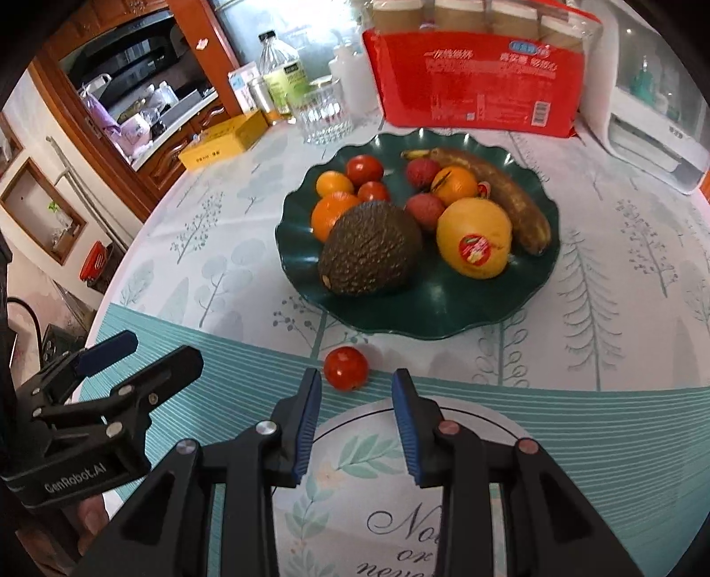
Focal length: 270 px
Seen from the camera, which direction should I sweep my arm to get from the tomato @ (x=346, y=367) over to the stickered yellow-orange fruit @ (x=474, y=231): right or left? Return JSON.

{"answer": "right"}

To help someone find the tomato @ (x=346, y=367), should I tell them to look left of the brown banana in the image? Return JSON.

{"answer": "yes"}

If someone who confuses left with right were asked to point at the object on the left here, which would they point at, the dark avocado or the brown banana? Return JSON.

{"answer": "the brown banana"}

